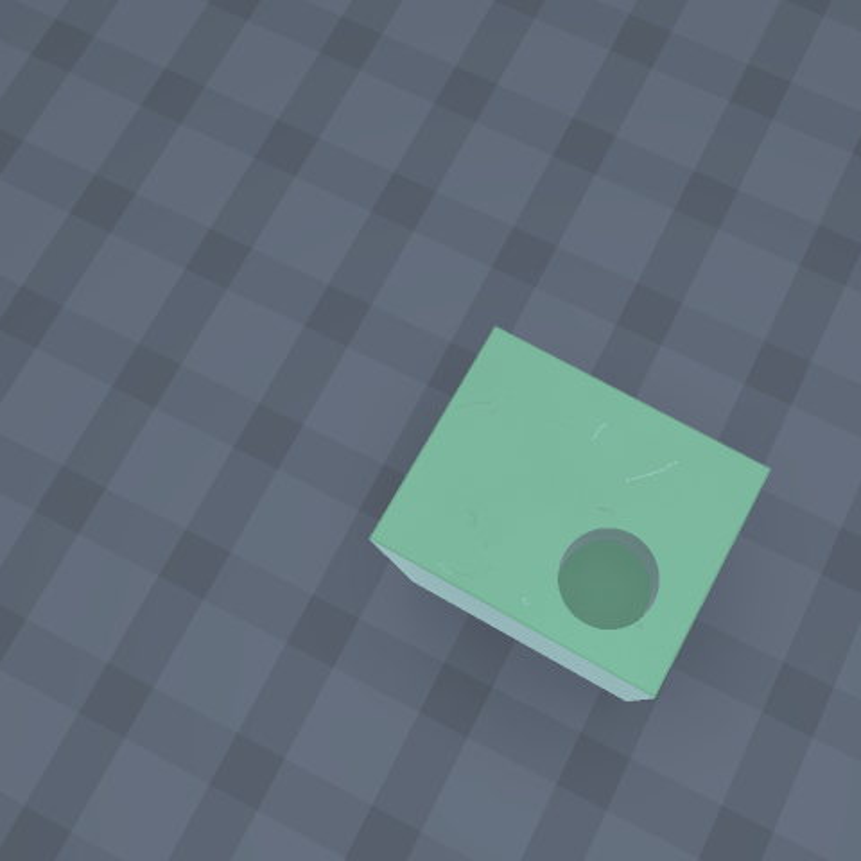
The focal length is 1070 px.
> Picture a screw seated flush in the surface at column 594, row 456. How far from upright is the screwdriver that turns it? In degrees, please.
0
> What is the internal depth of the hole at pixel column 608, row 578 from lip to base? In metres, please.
0.02
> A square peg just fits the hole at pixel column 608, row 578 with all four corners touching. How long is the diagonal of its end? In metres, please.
0.02
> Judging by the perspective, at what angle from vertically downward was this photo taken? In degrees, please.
16
